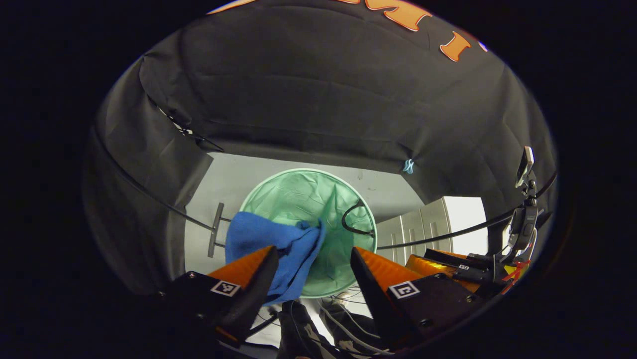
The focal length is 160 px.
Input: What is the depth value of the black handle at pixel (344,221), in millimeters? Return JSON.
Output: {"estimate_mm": 466}
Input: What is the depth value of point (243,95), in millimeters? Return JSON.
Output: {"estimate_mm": 487}
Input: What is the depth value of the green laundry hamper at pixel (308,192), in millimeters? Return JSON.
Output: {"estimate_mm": 527}
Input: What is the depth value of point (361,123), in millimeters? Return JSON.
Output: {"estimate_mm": 728}
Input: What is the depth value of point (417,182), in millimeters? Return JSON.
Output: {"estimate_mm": 1132}
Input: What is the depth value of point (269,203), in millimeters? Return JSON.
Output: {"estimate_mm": 438}
